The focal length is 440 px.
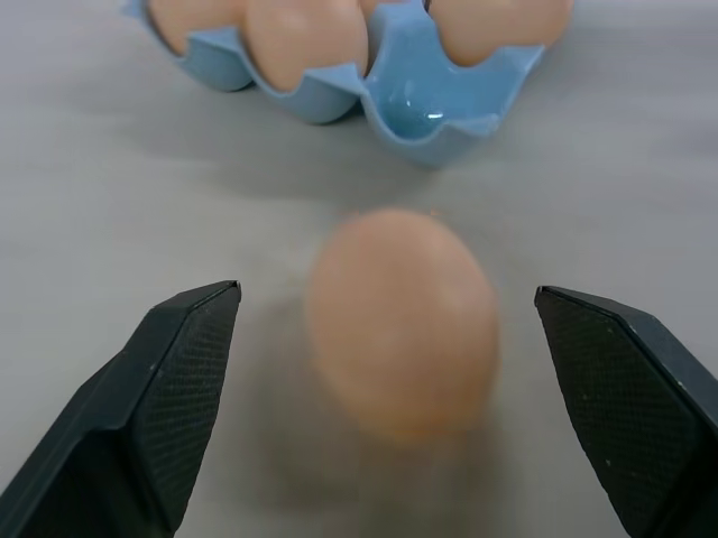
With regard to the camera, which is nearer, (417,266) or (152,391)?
(152,391)

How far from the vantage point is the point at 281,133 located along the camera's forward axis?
16.0cm

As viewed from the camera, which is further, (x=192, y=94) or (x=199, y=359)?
(x=192, y=94)

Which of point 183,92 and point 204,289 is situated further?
point 183,92

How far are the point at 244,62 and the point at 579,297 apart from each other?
0.123 meters

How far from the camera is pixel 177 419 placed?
0.218ft

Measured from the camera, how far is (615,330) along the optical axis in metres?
0.072

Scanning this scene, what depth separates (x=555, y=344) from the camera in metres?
0.089

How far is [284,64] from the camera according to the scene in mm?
140

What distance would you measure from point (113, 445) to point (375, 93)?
0.127m

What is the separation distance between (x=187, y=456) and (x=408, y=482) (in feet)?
0.141

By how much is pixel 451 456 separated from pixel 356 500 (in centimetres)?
2.1

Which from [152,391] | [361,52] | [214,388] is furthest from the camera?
[361,52]

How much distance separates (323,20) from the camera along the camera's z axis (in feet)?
0.442

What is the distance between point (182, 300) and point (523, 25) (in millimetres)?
140

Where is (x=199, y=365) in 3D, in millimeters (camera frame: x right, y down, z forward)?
(-27, 16, 75)

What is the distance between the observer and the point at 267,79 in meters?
0.147

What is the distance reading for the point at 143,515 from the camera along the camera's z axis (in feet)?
0.203

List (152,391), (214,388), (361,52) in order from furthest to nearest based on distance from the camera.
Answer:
(361,52) → (214,388) → (152,391)

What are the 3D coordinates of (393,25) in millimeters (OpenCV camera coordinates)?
(11, -80, 143)

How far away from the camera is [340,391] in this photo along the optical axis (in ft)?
0.284

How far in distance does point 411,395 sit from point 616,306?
0.133 ft

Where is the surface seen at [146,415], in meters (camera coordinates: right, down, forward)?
(-0.028, 0.019, 0.059)
